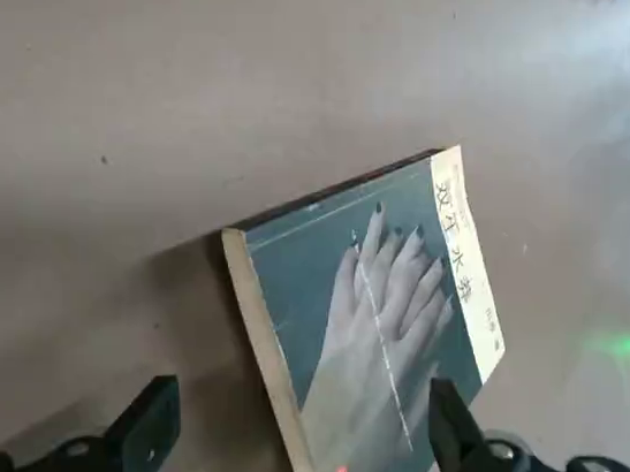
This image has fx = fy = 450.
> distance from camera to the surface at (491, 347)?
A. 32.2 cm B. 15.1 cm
A
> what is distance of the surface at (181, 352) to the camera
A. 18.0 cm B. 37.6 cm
A
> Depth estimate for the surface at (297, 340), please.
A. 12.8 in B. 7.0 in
B
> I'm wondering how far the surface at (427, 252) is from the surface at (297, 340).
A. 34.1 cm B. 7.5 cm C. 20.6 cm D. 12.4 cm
D
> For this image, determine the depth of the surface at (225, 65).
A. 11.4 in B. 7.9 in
B
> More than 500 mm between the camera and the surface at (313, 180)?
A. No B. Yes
A
